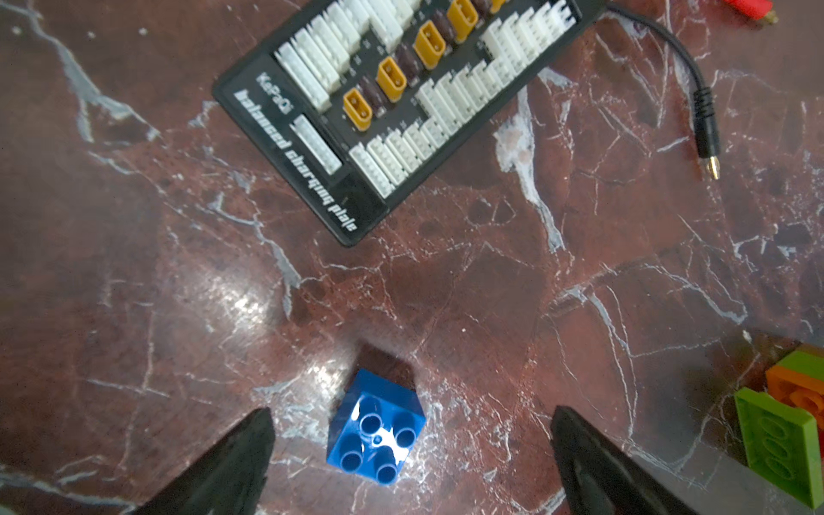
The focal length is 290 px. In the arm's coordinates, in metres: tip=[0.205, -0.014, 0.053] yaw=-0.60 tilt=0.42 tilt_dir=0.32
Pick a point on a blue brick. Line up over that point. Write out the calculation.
Blue brick: pixel (377, 428)
Where the gripper would land: (387, 357)
Error right in the picture: about -0.009 m
Error up in the picture: about -0.016 m
Picture right, in the arm's axes = (cos(yaw), sin(yaw)) = (cos(-0.60), sin(-0.60)) = (0.825, -0.565)
Picture up, in the arm's axes = (-sin(yaw), cos(yaw)) = (0.565, 0.825)
Move = error right * picture right + error up * picture up = -0.009 * (0.825, -0.565) + (-0.016) * (0.565, 0.825) = (-0.016, -0.008) m
Target = tip + move = (0.205, -0.014) + (-0.016, -0.008) = (0.189, -0.022) m
Distance to move = sqrt((-0.016)^2 + (-0.008)^2) = 0.018 m
Already lined up (within 0.02 m)? 0.018 < 0.02, so yes
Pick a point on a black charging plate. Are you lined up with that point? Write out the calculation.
Black charging plate: pixel (392, 112)
Where the gripper would land: (387, 357)
Error right in the picture: about 0.000 m
Error up in the picture: about 0.098 m
Picture right, in the arm's axes = (cos(yaw), sin(yaw)) = (cos(-0.60), sin(-0.60)) = (0.825, -0.565)
Picture up, in the arm's axes = (-sin(yaw), cos(yaw)) = (0.565, 0.825)
Move = error right * picture right + error up * picture up = 0.000 * (0.825, -0.565) + 0.098 * (0.565, 0.825) = (0.055, 0.081) m
Target = tip + move = (0.205, -0.014) + (0.055, 0.081) = (0.260, 0.067) m
Distance to move = sqrt(0.055^2 + 0.081^2) = 0.098 m
Lined up (within 0.02 m)? 0.098 >= 0.02, so no
